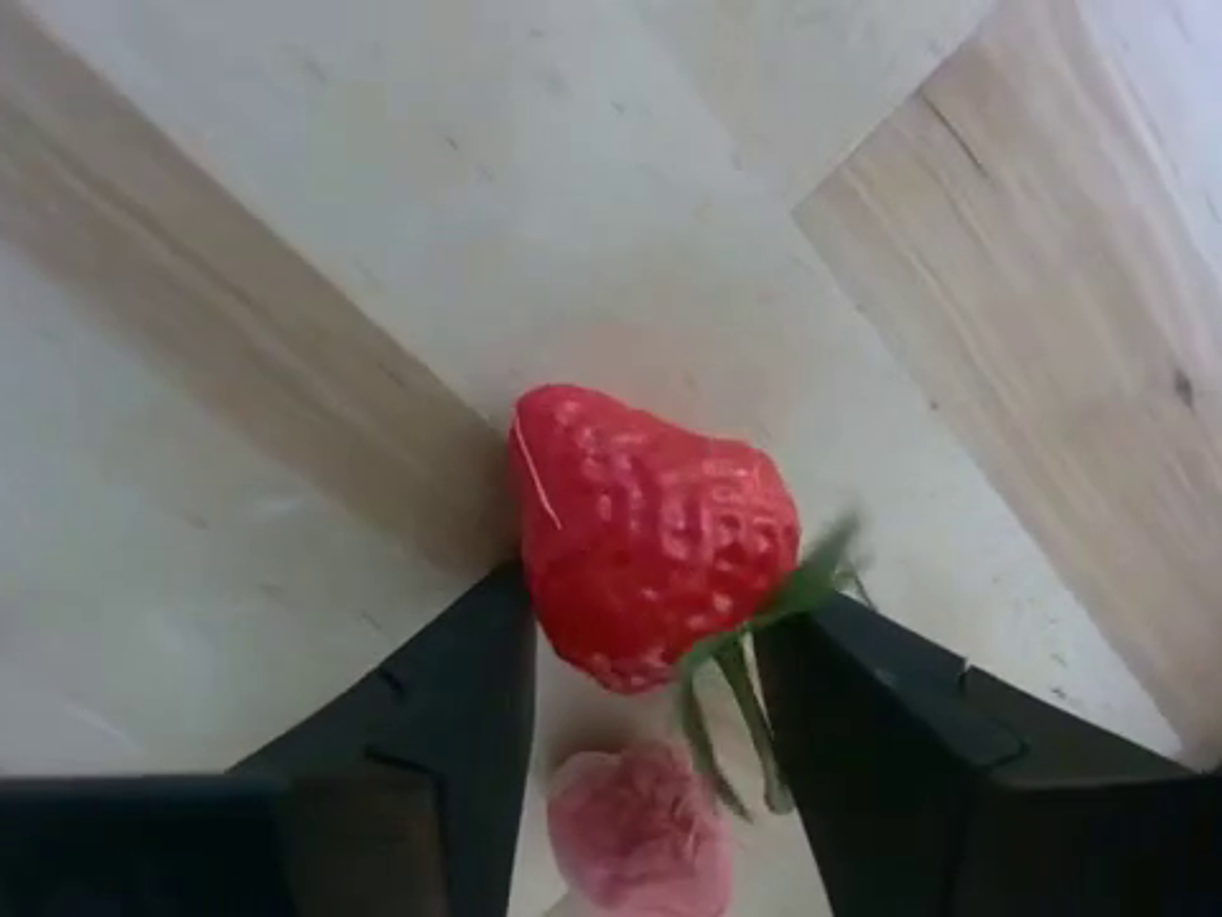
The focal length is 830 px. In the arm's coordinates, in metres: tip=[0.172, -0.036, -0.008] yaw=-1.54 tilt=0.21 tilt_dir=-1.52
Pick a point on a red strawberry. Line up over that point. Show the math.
Red strawberry: pixel (660, 520)
Going straight down, the gripper lands at: (668, 598)
Error right in the picture: about -0.006 m
Error up in the picture: about 0.019 m
Picture right, in the arm's axes = (cos(yaw), sin(yaw)) = (cos(-1.54), sin(-1.54)) = (0.031, -1.000)
Picture up, in the arm's axes = (-sin(yaw), cos(yaw)) = (1.000, 0.031)
Move = error right * picture right + error up * picture up = -0.006 * (0.031, -1.000) + 0.019 * (1.000, 0.031) = (0.019, 0.007) m
Goal = tip + move = (0.172, -0.036) + (0.019, 0.007) = (0.191, -0.029) m
Distance to move = sqrt(0.019^2 + 0.007^2) = 0.02025 m
Lined up before moving (within 0.02 m)? 0.02025 >= 0.02, so no
